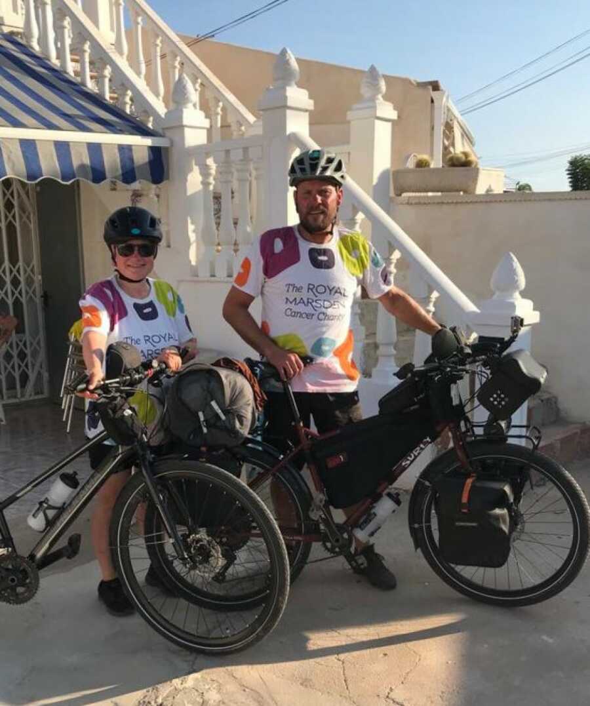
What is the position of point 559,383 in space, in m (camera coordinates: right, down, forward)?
(1.99, 0.23, 5.32)

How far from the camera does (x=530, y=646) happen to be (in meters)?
2.71

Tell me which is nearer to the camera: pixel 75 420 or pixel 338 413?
pixel 338 413

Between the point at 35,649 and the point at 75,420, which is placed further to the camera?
the point at 75,420

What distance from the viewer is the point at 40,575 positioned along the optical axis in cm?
329

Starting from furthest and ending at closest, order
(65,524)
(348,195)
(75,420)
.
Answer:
(75,420) → (348,195) → (65,524)

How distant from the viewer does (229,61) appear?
1220 cm

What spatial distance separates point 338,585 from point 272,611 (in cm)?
71

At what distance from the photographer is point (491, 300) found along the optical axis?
152 inches

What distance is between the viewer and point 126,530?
2.69 meters

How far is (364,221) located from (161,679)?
465 centimetres

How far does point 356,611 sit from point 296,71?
10.7ft

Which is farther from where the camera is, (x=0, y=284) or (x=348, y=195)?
(x=0, y=284)

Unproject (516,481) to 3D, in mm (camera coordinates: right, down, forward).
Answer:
(889, 516, 2834)

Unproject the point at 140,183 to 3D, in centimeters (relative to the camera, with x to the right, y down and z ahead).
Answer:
(-117, -129, 536)

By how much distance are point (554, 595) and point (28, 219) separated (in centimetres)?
535

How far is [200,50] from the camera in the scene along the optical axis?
492 inches

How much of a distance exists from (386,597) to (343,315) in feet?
4.11

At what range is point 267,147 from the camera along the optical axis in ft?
15.3

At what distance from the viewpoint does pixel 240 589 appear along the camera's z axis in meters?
2.85

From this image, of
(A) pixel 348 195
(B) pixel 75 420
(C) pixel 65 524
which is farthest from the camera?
(B) pixel 75 420

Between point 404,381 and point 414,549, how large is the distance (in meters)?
0.92

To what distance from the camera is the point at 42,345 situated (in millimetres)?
6391
